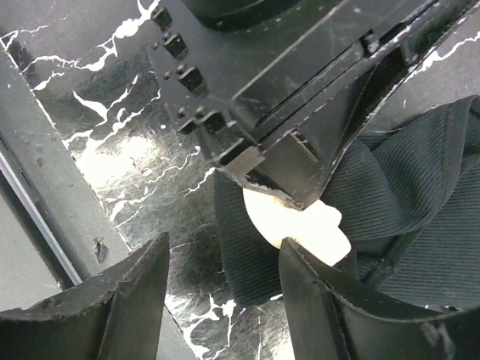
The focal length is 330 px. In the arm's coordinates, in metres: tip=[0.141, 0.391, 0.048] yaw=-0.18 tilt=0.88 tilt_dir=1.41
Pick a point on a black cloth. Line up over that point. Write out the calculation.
Black cloth: pixel (410, 188)
Going straight down, the gripper lands at: (223, 239)
Gap right in the image ≈ 0.090 m
Gap up in the image ≈ 0.026 m
Image right, in the arm's axes = (cos(yaw), sin(yaw)) = (cos(-0.18), sin(-0.18)) = (0.984, -0.179)
Image up, in the arm's axes = (-sin(yaw), cos(yaw)) = (0.179, 0.984)
Move = gap right * image right + gap up * image up = 0.090 * (0.984, -0.179) + 0.026 * (0.179, 0.984) = (0.093, 0.009) m
Target = tip + move = (0.141, 0.391) + (0.093, 0.009) = (0.234, 0.400) m
Distance to move = sqrt(0.093^2 + 0.009^2) = 0.093 m
Lined up already (within 0.02 m)? 0.093 >= 0.02, so no
